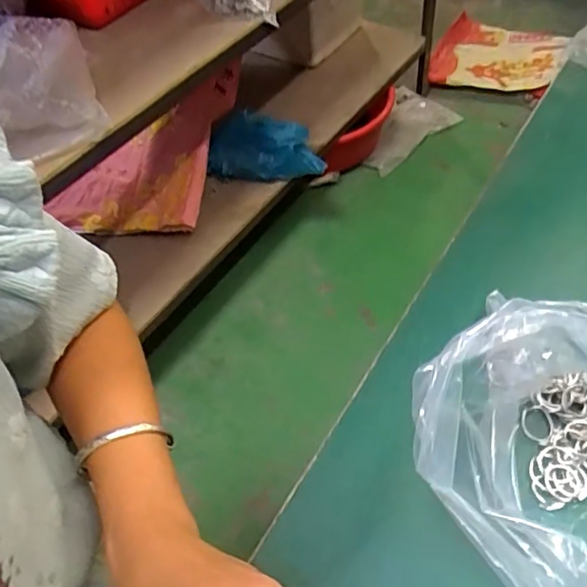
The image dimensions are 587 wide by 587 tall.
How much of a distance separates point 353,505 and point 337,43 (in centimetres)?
150.3

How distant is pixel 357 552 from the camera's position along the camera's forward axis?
0.29 meters

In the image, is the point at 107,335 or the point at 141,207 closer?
the point at 107,335

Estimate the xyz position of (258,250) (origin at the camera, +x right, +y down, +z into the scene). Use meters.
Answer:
(-0.091, -0.113, 1.409)

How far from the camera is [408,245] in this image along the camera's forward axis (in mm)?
1393

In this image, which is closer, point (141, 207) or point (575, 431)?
point (575, 431)

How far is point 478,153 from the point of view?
1496mm

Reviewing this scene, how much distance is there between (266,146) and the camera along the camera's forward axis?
3.904ft

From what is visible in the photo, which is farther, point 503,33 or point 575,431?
point 503,33

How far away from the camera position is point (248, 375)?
1197mm

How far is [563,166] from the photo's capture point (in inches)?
19.33

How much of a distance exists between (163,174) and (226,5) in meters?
0.40

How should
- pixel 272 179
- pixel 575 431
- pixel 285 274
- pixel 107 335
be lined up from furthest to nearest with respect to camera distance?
pixel 285 274 → pixel 272 179 → pixel 107 335 → pixel 575 431

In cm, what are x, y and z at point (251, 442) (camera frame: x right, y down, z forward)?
(-8.8, 31.2, 112.7)

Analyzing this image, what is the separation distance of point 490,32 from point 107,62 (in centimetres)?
127.3

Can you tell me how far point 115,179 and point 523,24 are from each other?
1529 millimetres

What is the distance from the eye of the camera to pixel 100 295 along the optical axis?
37.8cm

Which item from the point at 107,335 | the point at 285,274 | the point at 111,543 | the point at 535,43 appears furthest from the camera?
the point at 535,43

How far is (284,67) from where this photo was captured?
1.49m

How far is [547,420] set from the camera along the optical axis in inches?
13.41

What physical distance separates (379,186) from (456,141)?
0.28 metres

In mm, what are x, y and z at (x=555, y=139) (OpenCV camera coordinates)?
(243, -143, 498)

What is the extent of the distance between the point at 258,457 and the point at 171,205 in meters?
0.56
